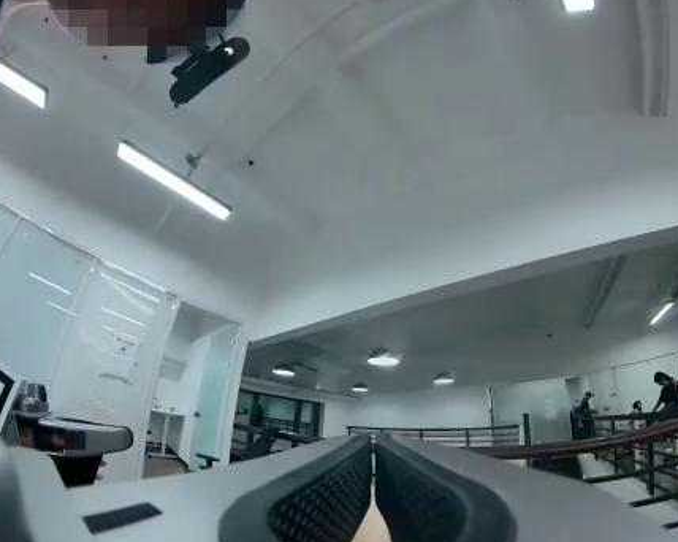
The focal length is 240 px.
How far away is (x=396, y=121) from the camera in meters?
2.331

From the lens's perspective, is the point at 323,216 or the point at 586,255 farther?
the point at 323,216

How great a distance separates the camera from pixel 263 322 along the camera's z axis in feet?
11.037

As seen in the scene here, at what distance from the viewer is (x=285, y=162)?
2.828 m

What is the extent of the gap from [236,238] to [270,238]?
0.545 metres

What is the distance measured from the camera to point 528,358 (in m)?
4.607

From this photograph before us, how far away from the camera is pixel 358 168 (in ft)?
9.227

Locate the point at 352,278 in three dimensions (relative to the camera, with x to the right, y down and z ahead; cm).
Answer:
(13.7, 7.1, 249.1)

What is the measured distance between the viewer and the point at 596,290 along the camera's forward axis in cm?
309.5

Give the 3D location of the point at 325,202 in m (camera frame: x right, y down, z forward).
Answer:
(-0.185, -0.913, 3.223)

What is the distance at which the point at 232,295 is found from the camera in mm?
3504

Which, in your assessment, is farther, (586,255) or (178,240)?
(178,240)

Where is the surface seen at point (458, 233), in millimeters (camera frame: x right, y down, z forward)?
(985, -340, 1880)

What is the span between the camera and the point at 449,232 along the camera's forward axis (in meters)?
1.953

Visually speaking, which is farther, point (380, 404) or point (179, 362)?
point (380, 404)

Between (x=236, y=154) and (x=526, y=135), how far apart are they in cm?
310.6

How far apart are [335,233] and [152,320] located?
2.497 m

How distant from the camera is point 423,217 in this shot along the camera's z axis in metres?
2.244

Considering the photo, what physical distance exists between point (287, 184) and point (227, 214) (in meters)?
0.987

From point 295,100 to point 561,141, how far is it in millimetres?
2536

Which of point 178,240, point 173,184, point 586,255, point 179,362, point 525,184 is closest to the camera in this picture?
point 586,255

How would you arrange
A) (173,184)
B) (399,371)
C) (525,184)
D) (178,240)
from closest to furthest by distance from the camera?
1. (525,184)
2. (173,184)
3. (178,240)
4. (399,371)

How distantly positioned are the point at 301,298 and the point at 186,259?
186.8cm
